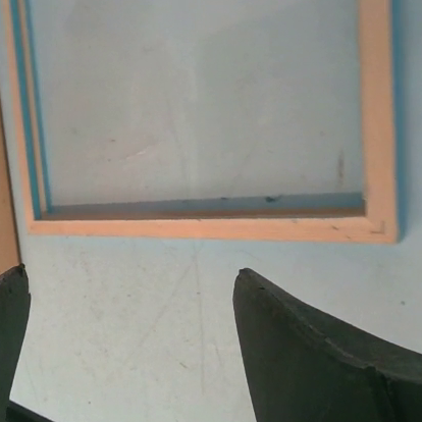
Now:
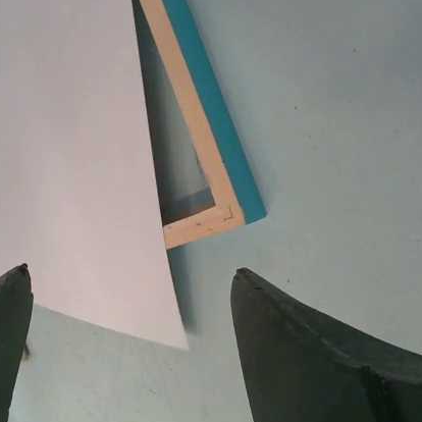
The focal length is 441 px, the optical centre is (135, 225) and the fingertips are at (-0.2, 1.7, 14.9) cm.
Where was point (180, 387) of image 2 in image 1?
[222, 368]
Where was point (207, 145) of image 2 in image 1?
[382, 155]
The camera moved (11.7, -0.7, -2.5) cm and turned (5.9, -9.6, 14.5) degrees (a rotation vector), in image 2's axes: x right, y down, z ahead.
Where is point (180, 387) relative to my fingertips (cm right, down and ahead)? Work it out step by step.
In image 1: (222, 368)
Lens distortion: small
Corrected for the turn = (222, 368) rotated by (-5.9, 9.6, -14.5) degrees = (350, 390)
Disparity in x = 350 − 180 = 170 px
Pixels from centre = 350 − 135 = 215 px
Depth = (focal length × move right − pixels from centre × move ahead) / disparity = (441 × 11.7 − 215 × (-2.5)) / 170 = (5159.7 − (-537.5)) / 170 = 5697.2 / 170 = 33.5 cm
Right of the camera = (x − centre x) × depth / focal length = (180 − 135) × 33.5 / 441 = 3.4 cm
Down from the camera = (y − centre y) × depth / focal length = (387 − 225) × 33.5 / 441 = 12.3 cm
Offset = (right, down, depth) − fingertips = (3.4, 12.3, 33.5) − (-0.2, 1.7, 14.9) = (3.6, 10.6, 18.6) cm
Is that point where the fingertips would close? no
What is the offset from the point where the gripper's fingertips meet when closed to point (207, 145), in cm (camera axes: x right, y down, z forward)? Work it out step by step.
In image 1: (382, 155)
Lens distortion: small
Corrected for the turn = (382, 155) rotated by (-5.9, 9.6, -14.5) degrees = (460, 121)
Disparity in x = 460 − 207 = 253 px
Pixels from centre = 460 − 135 = 325 px
Depth = (focal length × move right − pixels from centre × move ahead) / disparity = (441 × 11.7 − 325 × (-2.5)) / 253 = (5159.7 − (-812.5)) / 253 = 5972.2 / 253 = 23.6 cm
Right of the camera = (x − centre x) × depth / focal length = (207 − 135) × 23.6 / 441 = 3.9 cm
Down from the camera = (y − centre y) × depth / focal length = (145 − 225) × 23.6 / 441 = -4.3 cm
Offset = (right, down, depth) − fingertips = (3.9, -4.3, 23.6) − (-0.2, 1.7, 14.9) = (4.1, -6.0, 8.7) cm
Is that point where the fingertips would close? no
